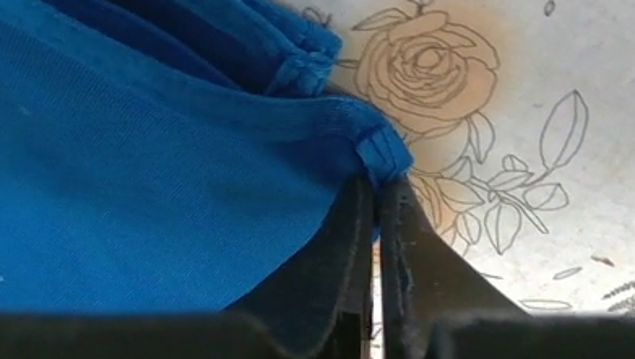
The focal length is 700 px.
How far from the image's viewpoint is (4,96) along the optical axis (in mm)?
143

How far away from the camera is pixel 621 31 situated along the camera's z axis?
117mm

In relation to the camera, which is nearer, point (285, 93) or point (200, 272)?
point (285, 93)

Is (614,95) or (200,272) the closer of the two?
(614,95)

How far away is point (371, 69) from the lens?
0.131 metres

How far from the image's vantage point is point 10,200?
0.165 meters

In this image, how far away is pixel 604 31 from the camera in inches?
4.62

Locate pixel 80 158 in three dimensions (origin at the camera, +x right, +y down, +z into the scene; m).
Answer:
(-0.049, -0.005, 0.151)

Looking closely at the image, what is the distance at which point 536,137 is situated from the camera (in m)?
0.137

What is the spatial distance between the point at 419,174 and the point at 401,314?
0.235 feet

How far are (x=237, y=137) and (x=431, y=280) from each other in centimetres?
6.2

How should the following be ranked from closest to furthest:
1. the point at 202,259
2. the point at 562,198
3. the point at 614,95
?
the point at 614,95 → the point at 562,198 → the point at 202,259

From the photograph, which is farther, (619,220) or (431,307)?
(619,220)

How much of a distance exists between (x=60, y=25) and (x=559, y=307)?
13.2cm

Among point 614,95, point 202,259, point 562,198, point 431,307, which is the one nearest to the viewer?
point 431,307

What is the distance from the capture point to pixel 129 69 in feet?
0.426

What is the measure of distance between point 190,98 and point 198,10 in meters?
0.018

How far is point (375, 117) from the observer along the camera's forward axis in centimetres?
13.7

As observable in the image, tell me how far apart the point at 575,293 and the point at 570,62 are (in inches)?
2.80

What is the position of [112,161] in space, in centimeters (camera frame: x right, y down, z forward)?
(-4.2, -0.4, 15.1)

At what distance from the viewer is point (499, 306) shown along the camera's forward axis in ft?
0.269

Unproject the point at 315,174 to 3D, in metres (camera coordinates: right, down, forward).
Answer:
(0.000, -0.001, 0.147)

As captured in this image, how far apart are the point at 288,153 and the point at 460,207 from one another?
0.041 m
